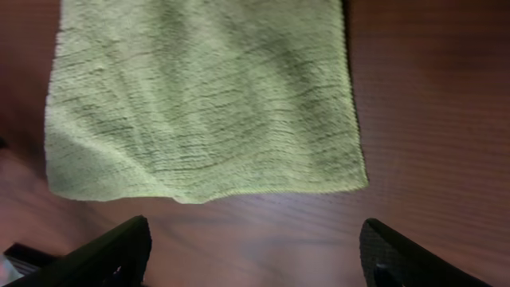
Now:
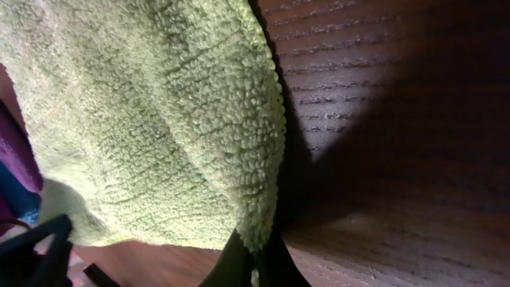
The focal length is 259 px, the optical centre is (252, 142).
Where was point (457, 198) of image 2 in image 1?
[408, 156]
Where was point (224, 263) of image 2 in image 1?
on the gripper
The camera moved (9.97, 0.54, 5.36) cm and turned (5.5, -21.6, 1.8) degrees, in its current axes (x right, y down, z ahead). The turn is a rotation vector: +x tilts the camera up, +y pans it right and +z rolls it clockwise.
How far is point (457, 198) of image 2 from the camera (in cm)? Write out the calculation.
In image 1: (408, 156)
Lens distortion: small
Corrected for the turn = (408, 156) rotated by (-5.5, 21.6, -1.8) degrees = (596, 184)
Disparity in x = 596 - 457 = 139 px
Pixels from centre = 596 - 252 = 344 px
Depth = (focal length × move right - pixels from centre × move ahead) / disparity = (259 × 9.97 - 344 × 5.36) / 139 = (2582.23 - 1843.84) / 139 = 738.39 / 139 = 5.3 cm
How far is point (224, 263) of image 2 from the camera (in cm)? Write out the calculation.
In image 1: it moves with the camera, so can't triangulate
Estimated depth ≈ 6.1 cm
